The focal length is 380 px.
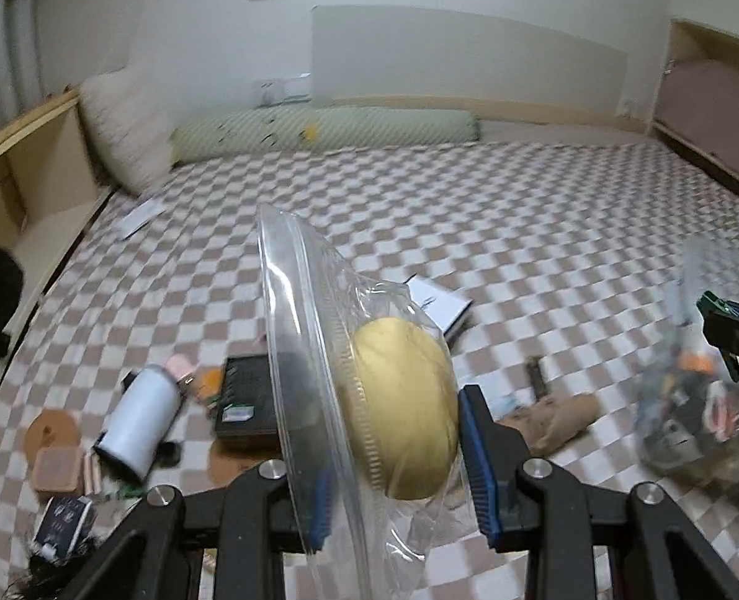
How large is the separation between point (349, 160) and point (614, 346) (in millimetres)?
744

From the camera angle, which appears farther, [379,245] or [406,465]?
[379,245]

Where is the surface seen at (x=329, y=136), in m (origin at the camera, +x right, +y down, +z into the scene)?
(-0.114, -0.445, 0.970)

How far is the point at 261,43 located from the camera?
873mm

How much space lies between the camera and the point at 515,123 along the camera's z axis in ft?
3.785

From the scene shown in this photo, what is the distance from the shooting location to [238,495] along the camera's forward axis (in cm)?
7.2

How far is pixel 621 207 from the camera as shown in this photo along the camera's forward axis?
778 millimetres

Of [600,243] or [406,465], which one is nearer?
[406,465]

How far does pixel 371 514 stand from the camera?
84 millimetres

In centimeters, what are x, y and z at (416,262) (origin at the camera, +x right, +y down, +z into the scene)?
(7.7, -6.2, 62.1)

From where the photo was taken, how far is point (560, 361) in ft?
1.523

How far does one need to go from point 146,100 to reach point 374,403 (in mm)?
1009

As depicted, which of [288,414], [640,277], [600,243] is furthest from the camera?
[600,243]

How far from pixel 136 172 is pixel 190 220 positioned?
23.4cm

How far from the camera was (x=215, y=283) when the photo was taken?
22.77 inches

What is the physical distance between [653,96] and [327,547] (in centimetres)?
184.6

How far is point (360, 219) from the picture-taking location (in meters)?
0.725
